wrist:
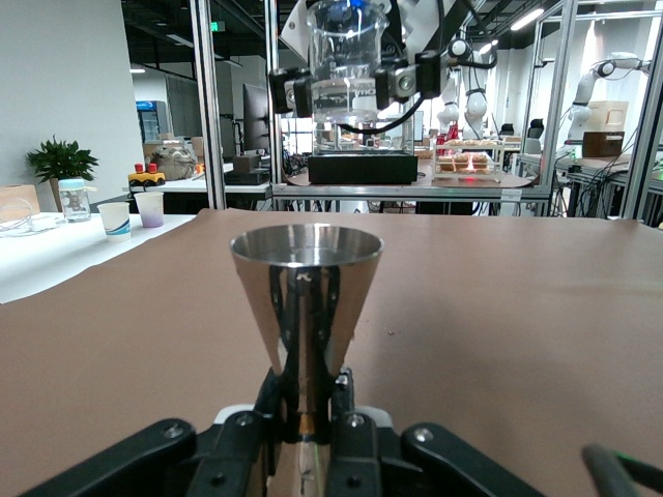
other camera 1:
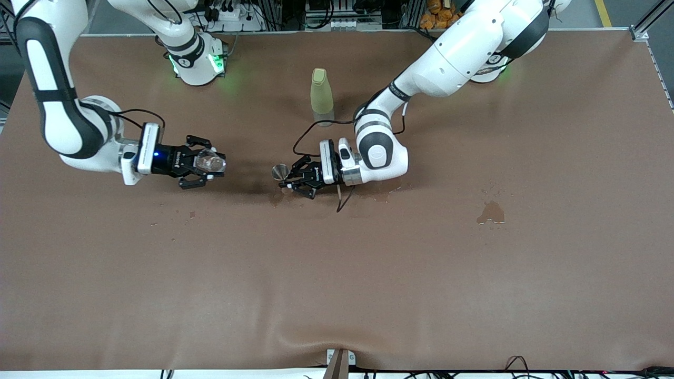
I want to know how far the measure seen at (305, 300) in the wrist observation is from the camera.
~9.9 cm.
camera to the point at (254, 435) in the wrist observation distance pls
~11.1 cm.
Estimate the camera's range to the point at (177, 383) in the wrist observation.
~39.5 cm.
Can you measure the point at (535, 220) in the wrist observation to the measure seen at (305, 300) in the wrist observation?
~111.4 cm.
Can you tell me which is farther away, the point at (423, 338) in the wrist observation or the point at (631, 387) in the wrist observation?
The point at (423, 338) in the wrist observation.
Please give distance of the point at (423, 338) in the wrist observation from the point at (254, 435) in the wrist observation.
~39.3 cm.
